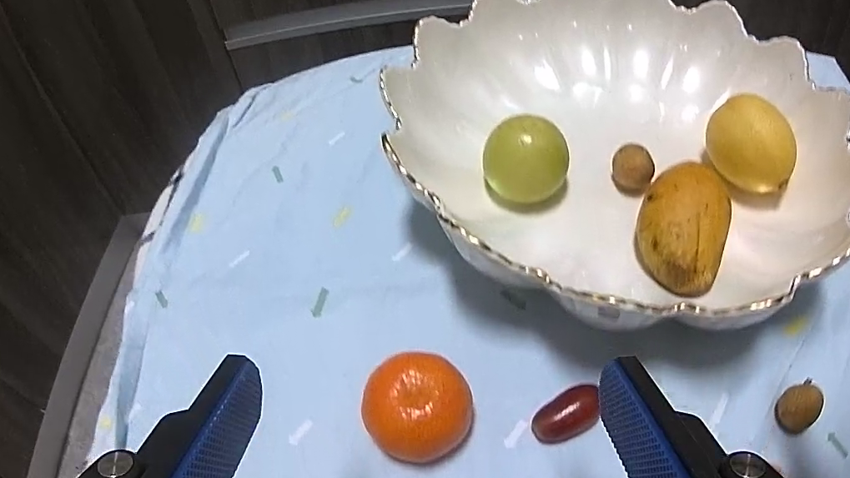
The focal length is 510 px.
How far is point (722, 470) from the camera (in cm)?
6.8
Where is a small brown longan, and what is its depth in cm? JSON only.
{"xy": [632, 165], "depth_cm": 26.8}
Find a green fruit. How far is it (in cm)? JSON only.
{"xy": [524, 159], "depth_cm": 26.0}
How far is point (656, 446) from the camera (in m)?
0.079
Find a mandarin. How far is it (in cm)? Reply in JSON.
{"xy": [417, 407], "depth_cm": 18.7}
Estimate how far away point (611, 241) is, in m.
0.261
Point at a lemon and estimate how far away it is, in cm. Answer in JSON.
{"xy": [751, 143], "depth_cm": 24.2}
